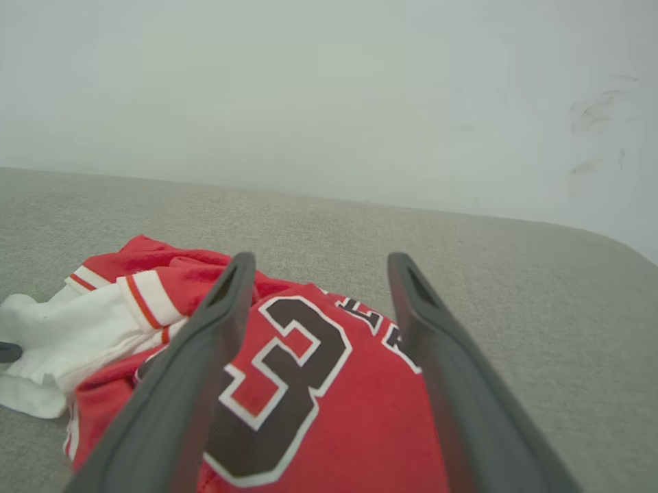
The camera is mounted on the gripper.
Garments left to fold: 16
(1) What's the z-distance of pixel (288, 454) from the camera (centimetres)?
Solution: Around 10.8 centimetres
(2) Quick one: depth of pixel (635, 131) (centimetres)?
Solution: Around 52.9 centimetres
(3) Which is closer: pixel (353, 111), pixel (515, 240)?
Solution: Pixel (515, 240)
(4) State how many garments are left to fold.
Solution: 16 garments
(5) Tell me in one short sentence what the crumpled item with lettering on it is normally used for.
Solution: It looks like a sports jersey, which is normally worn as clothing.
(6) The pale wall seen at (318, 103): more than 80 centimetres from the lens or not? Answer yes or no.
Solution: No
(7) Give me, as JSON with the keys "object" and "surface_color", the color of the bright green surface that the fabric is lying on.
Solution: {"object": "surface under the fabric", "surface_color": "grey, not bright green"}
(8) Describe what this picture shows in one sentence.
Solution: Two dark gripper fingers reach toward a crumpled red jersey with a dark, white-edged number, lying with some white fabric on a grey surface in front of a pale wall.
